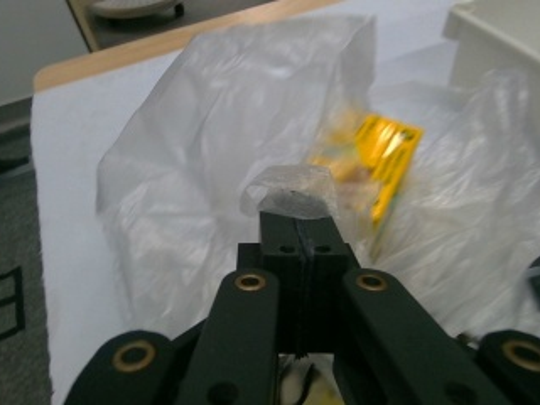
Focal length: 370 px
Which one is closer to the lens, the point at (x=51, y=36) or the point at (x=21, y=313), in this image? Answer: the point at (x=21, y=313)
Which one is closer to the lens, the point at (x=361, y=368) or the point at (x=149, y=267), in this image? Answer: the point at (x=361, y=368)
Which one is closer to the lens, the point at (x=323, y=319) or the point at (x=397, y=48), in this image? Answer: the point at (x=323, y=319)
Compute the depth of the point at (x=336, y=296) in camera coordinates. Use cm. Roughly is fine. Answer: about 8 centimeters
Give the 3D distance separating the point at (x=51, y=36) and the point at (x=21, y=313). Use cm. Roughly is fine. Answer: about 91 centimeters
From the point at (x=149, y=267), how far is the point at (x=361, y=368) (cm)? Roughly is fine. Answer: about 12 centimeters
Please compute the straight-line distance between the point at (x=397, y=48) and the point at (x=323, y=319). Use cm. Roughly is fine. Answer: about 42 centimeters
